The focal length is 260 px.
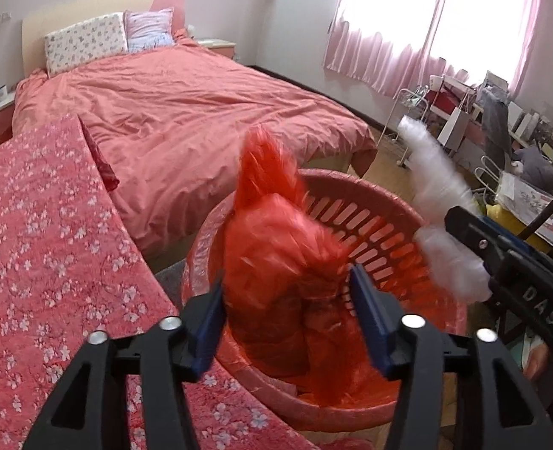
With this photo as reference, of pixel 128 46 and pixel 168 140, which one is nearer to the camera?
pixel 168 140

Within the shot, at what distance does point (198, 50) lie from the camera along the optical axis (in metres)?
1.609

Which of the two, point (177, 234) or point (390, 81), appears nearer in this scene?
point (177, 234)

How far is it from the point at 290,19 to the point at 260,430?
322.7 centimetres

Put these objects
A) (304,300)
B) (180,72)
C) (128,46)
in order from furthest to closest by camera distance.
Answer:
(128,46), (180,72), (304,300)

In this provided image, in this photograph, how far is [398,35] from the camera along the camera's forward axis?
166.2cm

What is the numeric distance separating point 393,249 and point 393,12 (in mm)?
2395

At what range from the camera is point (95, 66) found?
123.6cm

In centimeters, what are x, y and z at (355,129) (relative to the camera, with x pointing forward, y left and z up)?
(107.9, -35.1, 42.6)

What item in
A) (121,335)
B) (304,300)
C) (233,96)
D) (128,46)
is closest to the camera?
(304,300)

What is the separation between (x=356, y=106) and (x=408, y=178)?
1.031 meters

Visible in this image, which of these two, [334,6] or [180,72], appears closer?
[180,72]

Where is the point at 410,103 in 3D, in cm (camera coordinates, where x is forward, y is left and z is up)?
(163.1, -100.2, 90.7)

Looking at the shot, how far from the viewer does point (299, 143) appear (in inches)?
33.49

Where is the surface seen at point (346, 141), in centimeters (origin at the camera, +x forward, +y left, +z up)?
(103.6, -29.2, 35.0)

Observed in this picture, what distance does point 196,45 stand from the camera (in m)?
1.715

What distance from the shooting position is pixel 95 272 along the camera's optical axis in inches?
6.70

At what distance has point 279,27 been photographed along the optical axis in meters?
2.407

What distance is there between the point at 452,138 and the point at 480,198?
445 mm

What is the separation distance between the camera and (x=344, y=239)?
0.381 m

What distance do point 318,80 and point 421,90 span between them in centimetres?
125.1

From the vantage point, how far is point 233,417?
0.127m

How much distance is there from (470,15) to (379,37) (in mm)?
900
